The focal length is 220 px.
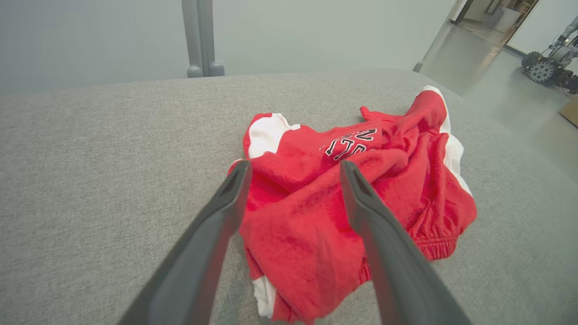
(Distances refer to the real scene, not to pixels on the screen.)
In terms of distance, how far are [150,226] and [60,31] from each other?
55.9 cm

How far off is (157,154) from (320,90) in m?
0.264

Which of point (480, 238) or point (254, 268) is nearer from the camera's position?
point (254, 268)

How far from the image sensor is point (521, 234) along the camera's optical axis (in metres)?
0.244

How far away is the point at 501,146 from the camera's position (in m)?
0.366

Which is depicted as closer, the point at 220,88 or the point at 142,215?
the point at 142,215

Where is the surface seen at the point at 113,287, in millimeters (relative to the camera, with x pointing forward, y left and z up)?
(138, 115, -87)

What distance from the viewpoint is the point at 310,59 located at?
0.774m

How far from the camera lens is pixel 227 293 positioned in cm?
14.9

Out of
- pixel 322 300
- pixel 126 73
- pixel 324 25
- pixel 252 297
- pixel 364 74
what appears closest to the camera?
pixel 322 300

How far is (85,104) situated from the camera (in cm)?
25.5

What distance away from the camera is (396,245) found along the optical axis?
65 mm

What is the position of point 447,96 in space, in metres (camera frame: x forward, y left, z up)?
(0.470, -0.343, 0.126)

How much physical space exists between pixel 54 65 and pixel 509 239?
0.861 m

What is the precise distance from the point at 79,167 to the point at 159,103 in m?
0.117

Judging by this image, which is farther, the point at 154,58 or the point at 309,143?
the point at 154,58

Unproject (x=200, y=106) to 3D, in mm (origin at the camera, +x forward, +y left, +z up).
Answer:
(281, 113, 61)

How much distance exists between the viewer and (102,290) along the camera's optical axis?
0.136m

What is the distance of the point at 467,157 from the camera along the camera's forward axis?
12.46 inches

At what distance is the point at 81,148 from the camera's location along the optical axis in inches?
8.06

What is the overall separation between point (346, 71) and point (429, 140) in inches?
10.57

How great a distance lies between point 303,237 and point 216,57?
0.640 m

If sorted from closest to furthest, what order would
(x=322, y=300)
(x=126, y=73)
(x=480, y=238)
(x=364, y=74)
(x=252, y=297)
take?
(x=322, y=300)
(x=252, y=297)
(x=480, y=238)
(x=364, y=74)
(x=126, y=73)
